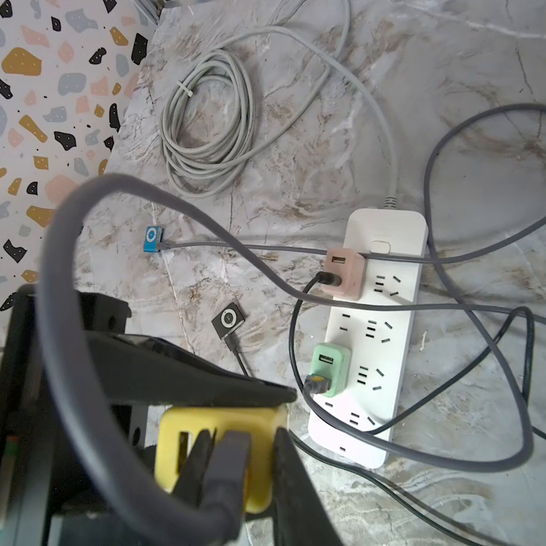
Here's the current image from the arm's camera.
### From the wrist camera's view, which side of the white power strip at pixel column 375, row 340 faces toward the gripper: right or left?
left

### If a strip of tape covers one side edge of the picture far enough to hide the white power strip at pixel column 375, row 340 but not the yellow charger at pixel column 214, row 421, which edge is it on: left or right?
right

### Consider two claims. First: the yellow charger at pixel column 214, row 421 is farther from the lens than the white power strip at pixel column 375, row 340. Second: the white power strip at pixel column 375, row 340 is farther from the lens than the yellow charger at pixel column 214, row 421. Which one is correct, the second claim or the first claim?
the second claim

